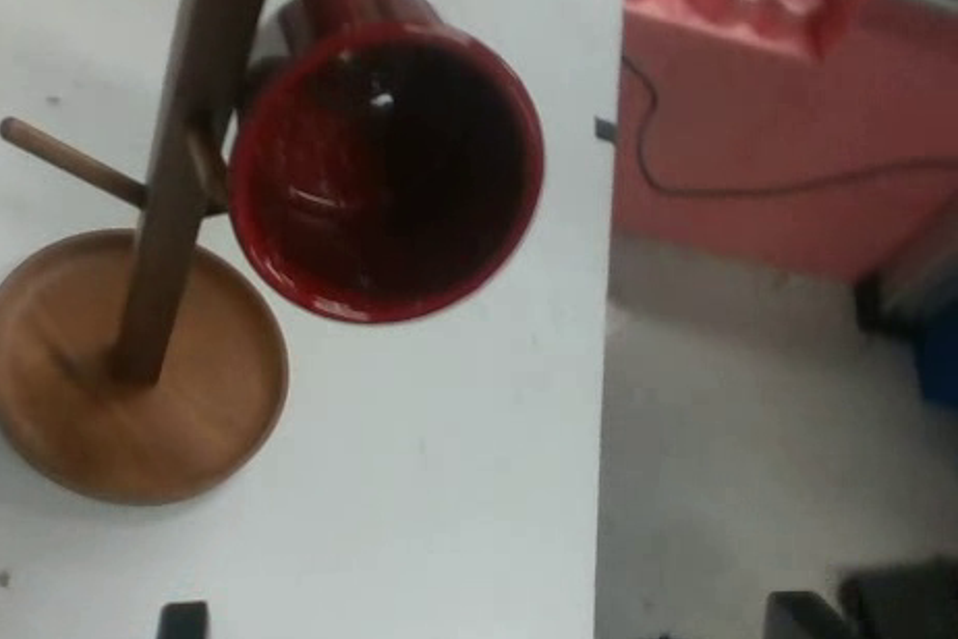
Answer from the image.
The red mug: how wide?

9.2 cm

How far does the red mug lie from the point of view of this shot?

47.6 cm

